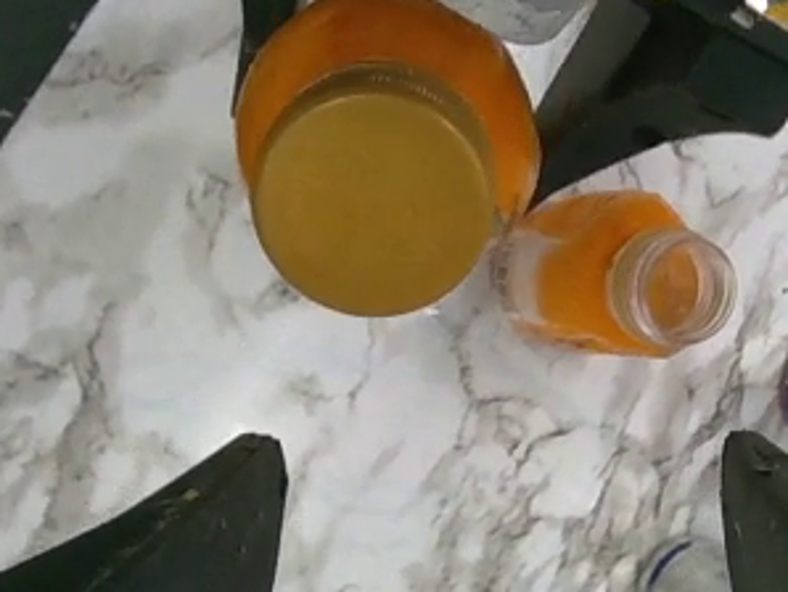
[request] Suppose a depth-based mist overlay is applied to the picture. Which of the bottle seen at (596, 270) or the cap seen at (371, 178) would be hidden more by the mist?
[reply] the bottle
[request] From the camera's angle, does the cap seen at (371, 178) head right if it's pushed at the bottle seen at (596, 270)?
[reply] yes
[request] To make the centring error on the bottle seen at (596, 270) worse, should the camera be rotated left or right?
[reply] left
